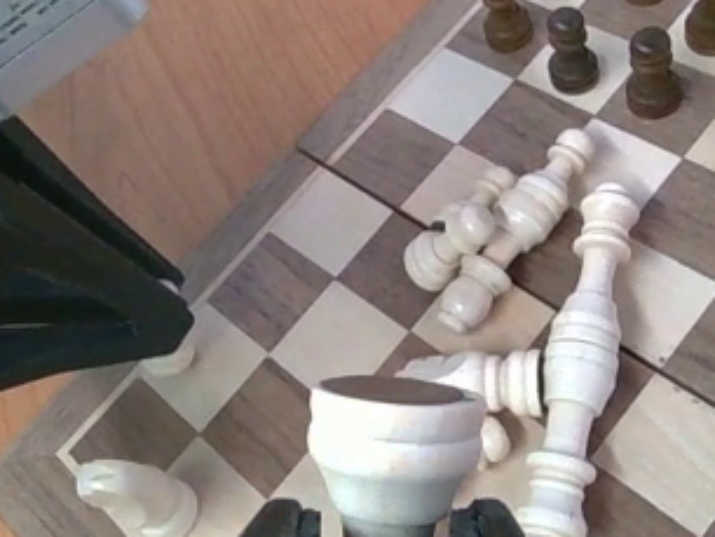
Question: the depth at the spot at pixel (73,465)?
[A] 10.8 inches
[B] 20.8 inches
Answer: [A] 10.8 inches

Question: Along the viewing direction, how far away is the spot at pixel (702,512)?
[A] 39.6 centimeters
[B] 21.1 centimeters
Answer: [B] 21.1 centimeters

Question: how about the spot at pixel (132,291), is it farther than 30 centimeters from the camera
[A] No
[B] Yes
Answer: [A] No

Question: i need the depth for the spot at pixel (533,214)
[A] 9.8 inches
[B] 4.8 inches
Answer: [A] 9.8 inches

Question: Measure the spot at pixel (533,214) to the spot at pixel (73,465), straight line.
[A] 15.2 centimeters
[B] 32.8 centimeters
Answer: [A] 15.2 centimeters

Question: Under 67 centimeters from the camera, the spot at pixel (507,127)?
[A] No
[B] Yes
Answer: [B] Yes

